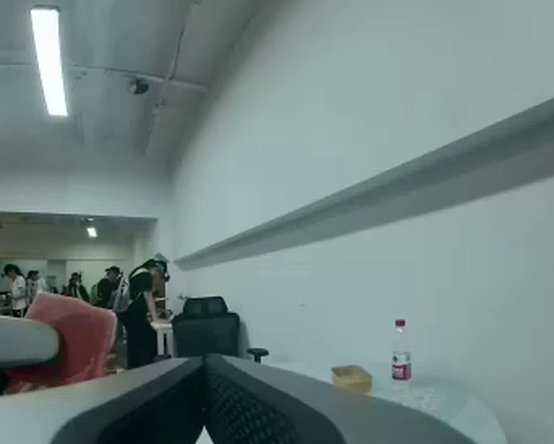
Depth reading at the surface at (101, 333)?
~5.0 inches
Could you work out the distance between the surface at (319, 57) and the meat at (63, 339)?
~55.6 inches
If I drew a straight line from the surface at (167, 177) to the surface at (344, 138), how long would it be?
~114.9 inches
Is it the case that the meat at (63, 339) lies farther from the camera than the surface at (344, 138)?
Nope
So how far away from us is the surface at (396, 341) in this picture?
~29.6 inches
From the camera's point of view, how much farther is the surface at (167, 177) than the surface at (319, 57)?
~84.3 inches
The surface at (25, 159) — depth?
~82.9 inches
